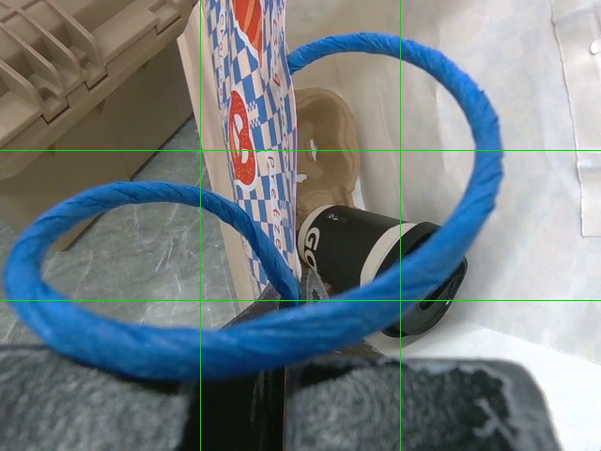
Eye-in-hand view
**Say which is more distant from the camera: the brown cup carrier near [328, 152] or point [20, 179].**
The brown cup carrier near [328, 152].

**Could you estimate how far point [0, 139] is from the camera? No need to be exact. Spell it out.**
Twenty-five centimetres.

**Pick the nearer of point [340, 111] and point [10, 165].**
Point [10, 165].

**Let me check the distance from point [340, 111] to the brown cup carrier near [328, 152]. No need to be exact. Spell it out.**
Four centimetres.

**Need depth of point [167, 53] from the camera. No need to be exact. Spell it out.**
Thirty-nine centimetres.

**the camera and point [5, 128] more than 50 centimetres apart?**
No.

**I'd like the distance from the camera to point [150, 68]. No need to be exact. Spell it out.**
Thirty-eight centimetres.

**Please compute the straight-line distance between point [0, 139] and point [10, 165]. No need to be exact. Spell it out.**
Two centimetres.

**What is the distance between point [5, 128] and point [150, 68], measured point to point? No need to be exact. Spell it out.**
Sixteen centimetres.

